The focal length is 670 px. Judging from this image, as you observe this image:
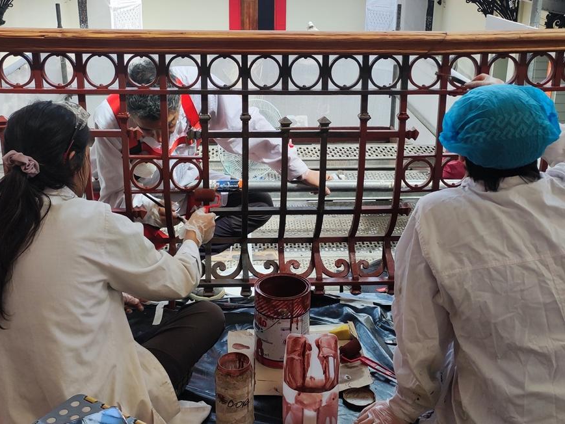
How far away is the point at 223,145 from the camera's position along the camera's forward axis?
259 centimetres

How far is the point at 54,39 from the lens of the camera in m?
1.77

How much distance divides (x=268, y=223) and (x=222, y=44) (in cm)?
266

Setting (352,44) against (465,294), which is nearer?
(465,294)

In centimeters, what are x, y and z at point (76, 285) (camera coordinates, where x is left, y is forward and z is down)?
(42, 139, 15)

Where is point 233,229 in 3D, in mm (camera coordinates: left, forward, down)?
(188, 2605, 69)

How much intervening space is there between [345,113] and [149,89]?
4.77 metres

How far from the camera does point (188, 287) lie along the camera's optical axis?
5.33 ft

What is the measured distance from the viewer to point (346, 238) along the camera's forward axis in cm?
222

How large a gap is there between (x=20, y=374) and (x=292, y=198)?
2.93 meters

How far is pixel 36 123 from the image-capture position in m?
1.43

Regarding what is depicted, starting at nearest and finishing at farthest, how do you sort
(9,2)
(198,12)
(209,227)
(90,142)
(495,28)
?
(90,142) → (209,227) → (495,28) → (9,2) → (198,12)

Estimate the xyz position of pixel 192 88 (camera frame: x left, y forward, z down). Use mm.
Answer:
(250, 1891, -346)

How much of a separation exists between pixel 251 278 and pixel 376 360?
1.60 ft

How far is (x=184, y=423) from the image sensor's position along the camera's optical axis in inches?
67.5

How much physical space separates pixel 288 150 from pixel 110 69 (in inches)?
202

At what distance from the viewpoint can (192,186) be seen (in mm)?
2102

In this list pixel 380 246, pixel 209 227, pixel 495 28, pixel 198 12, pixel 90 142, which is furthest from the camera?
pixel 198 12

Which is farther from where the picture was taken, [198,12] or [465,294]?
[198,12]

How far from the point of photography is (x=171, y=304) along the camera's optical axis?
2219 mm

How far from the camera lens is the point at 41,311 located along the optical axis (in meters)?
1.37

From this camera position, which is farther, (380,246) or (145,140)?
(380,246)

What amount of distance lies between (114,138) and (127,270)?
1.06 meters
